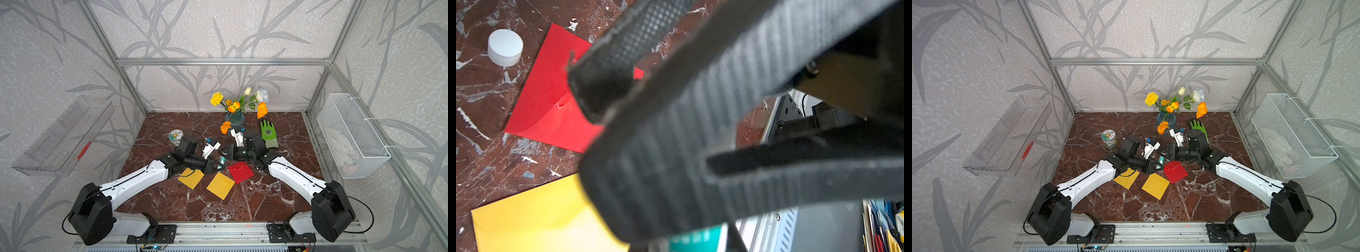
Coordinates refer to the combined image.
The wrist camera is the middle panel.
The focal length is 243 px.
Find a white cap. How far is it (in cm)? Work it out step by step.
Location: (505, 47)
Endpoints: (497, 64), (511, 30)
Apparent size = sqrt((511 - 497)^2 + (64 - 30)^2) = 37 px
Physical size: about 2.9 cm
Depth = focal length * physical size / apparent size = 243 * 2.9 / 37 = 19.0 cm
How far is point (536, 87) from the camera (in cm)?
22.3
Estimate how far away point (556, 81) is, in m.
0.235
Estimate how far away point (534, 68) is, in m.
0.227
